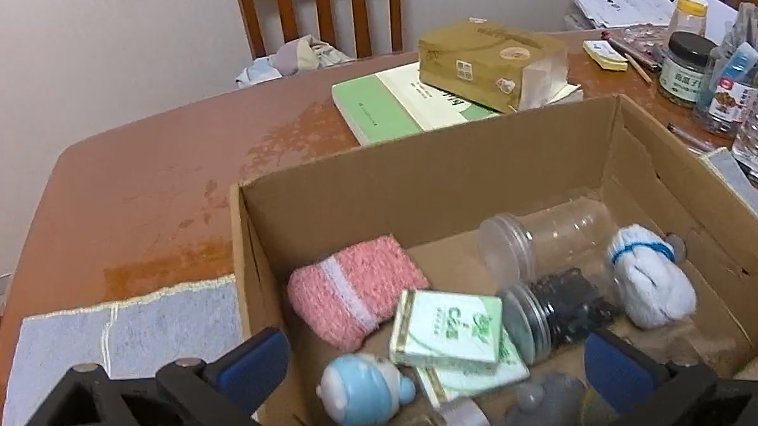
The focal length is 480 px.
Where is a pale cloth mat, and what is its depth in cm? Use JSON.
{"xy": [125, 334], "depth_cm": 30.4}
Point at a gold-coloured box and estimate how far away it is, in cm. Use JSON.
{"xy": [487, 61], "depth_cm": 42.6}
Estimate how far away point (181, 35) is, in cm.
93.4
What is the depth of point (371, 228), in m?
0.33
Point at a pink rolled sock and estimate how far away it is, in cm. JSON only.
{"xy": [354, 296], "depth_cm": 29.6}
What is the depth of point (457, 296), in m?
0.29
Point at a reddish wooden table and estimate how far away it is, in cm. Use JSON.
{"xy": [144, 201], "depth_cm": 41.6}
